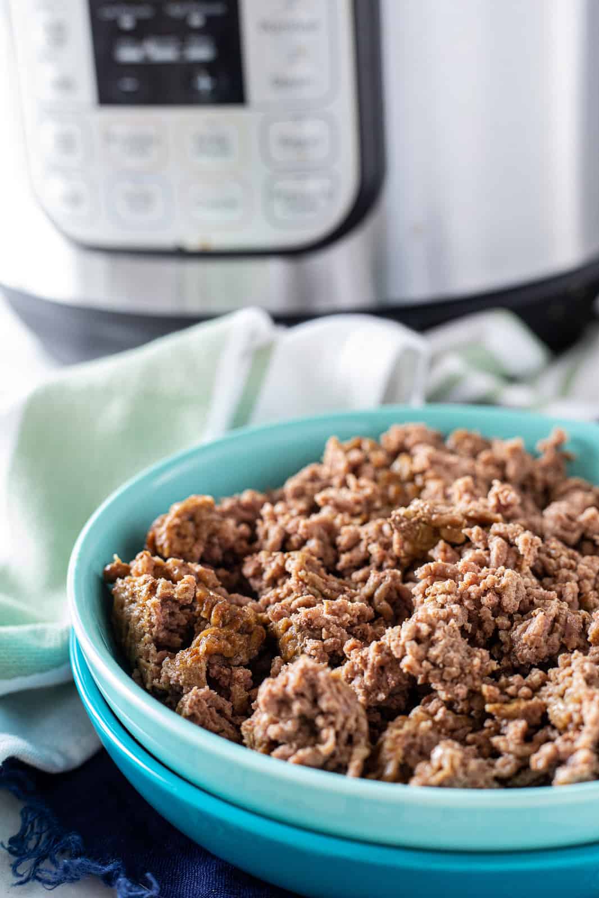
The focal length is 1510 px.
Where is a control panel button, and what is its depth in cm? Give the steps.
Position in the image: (300, 197)
Edges: (268, 206), (334, 188)
Size in pixels = √((334 − 268)² + (206 − 188)²) = 68 px
True size ≈ 2.6 cm
Depth = focal length × true size / size in pixels = 1510 × 2.6 / 68 = 57.7 cm
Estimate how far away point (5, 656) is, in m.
0.455
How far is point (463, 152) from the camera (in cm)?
58.7
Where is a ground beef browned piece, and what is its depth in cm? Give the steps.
Position in the image: (309, 719)
Edges: (258, 693), (369, 750)
Size in pixels = √((369 − 258)² + (750 − 693)²) = 125 px
True size ≈ 3.2 cm
Depth = focal length × true size / size in pixels = 1510 × 3.2 / 125 = 38.7 cm
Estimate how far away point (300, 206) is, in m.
0.589
